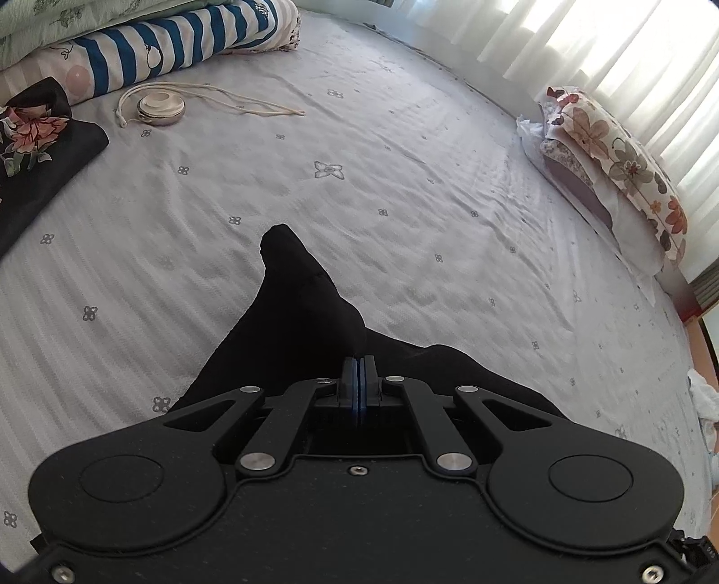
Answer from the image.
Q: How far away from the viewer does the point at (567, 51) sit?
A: approx. 91.9 cm
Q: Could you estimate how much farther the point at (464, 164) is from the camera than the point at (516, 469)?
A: approx. 54.3 cm
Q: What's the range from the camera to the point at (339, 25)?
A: approx. 100.5 cm
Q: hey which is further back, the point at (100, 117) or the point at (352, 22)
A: the point at (352, 22)
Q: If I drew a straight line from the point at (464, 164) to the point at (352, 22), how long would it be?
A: approx. 107.5 cm
